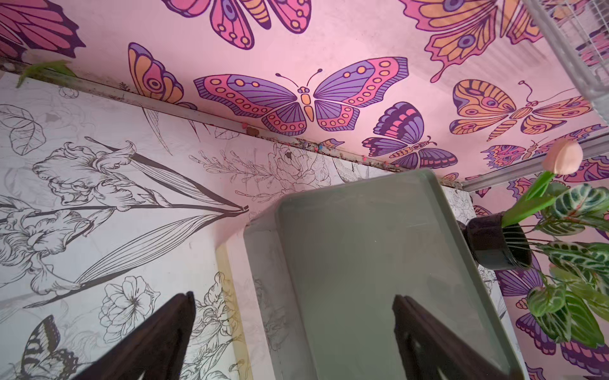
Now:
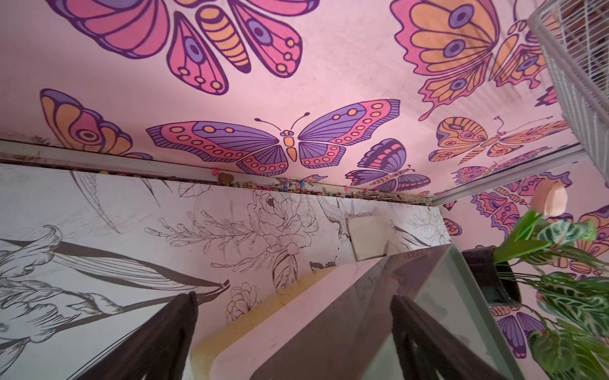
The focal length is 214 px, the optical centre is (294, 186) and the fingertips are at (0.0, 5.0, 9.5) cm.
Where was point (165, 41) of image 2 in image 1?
[209, 2]
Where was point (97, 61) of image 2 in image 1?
[165, 20]
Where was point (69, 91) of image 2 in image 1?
[146, 44]
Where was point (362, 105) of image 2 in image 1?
[370, 63]
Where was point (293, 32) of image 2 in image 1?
out of view
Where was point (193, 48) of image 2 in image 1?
[228, 8]
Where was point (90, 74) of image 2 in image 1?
[159, 31]
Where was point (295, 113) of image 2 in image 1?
[309, 69]
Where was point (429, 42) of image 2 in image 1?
out of view
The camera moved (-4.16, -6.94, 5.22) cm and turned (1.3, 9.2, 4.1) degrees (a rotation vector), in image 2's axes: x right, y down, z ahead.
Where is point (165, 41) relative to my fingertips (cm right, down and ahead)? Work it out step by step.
In image 1: (209, 2)
Lens distortion: small, but non-square pixels can throw off triangulation
Depth by eye ~ 16.6 cm
Right of the camera ~ -10.0 cm
Down from the camera ~ -10.6 cm
From the fingertips = (right, down, depth) - fingertips = (-10.0, -10.6, 16.6) - (0.0, 5.0, 9.5) = (-10.0, -15.6, 7.1) cm
Between the fingers? no
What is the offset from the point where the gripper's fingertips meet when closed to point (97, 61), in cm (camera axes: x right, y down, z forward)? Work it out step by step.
In image 1: (165, 20)
Lens distortion: small, but non-square pixels can throw off triangulation
Depth by eye ~ 16.7 cm
Right of the camera ~ -15.4 cm
Down from the camera ~ -9.2 cm
From the fingertips = (right, down, depth) - fingertips = (-15.4, -9.2, 16.7) - (0.0, 5.0, 9.5) = (-15.4, -14.2, 7.2) cm
Between the fingers? no
